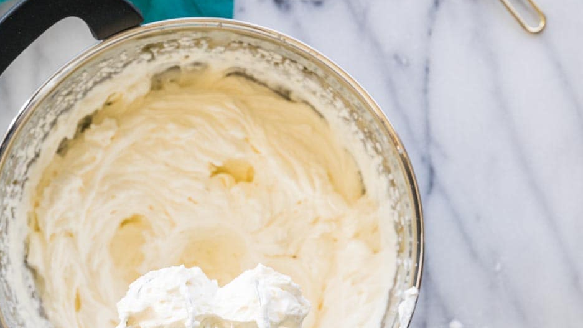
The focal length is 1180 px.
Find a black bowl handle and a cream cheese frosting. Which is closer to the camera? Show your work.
Black bowl handle: pixel (9, 50), depth ≈ 56.4 cm
Cream cheese frosting: pixel (217, 223), depth ≈ 64.9 cm
Depths: 56.4 < 64.9
Answer: black bowl handle
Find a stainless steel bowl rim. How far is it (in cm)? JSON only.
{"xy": [124, 41], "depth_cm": 58.7}
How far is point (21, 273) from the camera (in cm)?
61.2
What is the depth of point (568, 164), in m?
0.67
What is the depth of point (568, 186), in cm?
66.7
